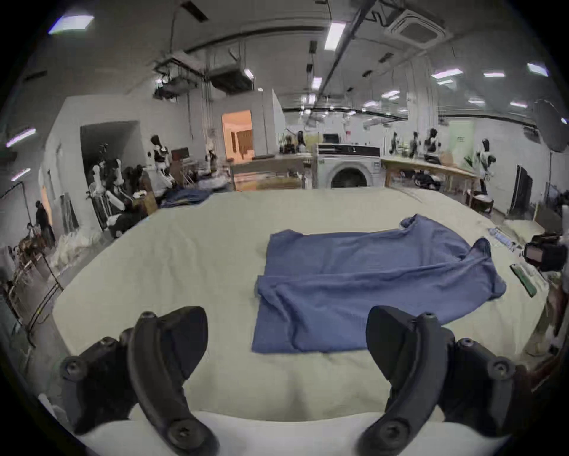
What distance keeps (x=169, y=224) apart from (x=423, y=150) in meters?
5.279

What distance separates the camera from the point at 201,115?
4.502 meters

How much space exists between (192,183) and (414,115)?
7.824 m

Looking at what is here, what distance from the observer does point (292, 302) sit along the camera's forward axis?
0.280m

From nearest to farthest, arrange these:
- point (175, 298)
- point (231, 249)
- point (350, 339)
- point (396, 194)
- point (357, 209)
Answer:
point (350, 339) → point (175, 298) → point (231, 249) → point (357, 209) → point (396, 194)

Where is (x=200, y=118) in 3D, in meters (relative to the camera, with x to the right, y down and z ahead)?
(-2.891, -3.776, 4.549)

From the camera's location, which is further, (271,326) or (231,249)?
(231,249)

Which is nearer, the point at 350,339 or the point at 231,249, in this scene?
the point at 350,339

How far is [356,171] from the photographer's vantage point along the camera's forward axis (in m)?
1.371

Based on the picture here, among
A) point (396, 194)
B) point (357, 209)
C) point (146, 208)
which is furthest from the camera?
point (146, 208)

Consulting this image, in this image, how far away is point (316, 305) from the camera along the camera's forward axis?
10.71 inches

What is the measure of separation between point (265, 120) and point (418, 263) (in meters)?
6.409

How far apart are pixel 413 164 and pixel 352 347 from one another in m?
1.700

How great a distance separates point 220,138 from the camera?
18.107ft

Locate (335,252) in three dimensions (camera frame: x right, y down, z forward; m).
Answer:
(0.122, 0.058, 0.397)

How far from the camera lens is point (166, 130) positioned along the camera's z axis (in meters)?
3.797

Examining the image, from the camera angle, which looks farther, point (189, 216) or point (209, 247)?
point (189, 216)

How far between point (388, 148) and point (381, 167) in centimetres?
622.3

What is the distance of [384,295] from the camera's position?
0.269 metres

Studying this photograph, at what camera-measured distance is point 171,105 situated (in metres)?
3.714

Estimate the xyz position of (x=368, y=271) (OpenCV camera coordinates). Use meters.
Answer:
(0.180, 0.093, 0.327)

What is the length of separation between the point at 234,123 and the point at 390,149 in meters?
6.091

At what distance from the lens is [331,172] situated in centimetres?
137.9
